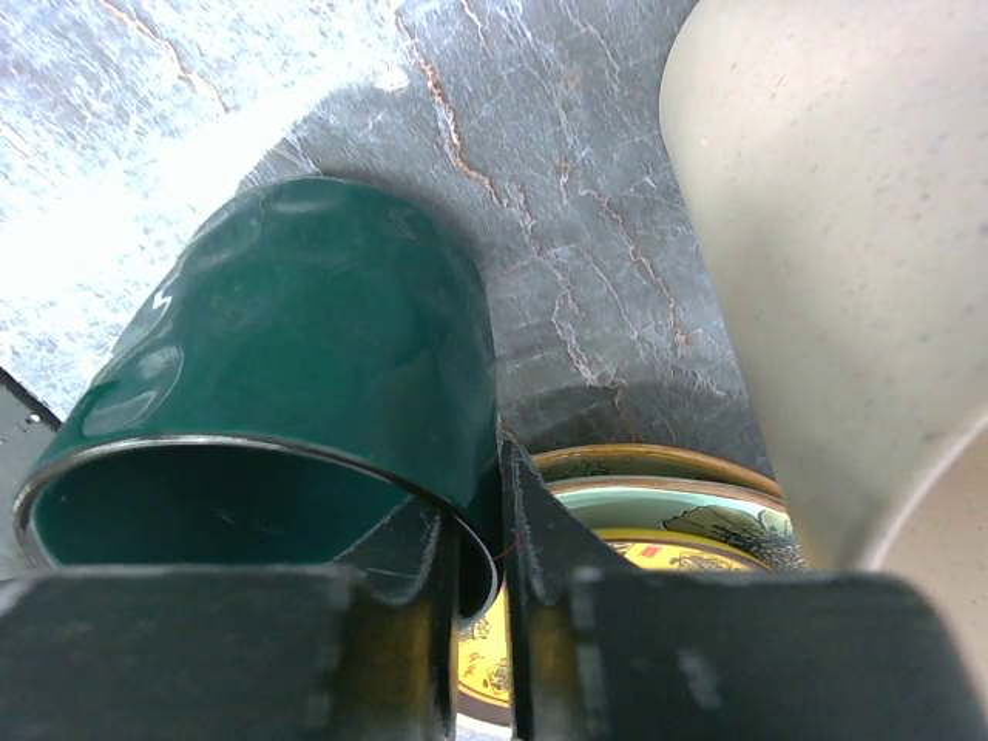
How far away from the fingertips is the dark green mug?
roughly 62mm
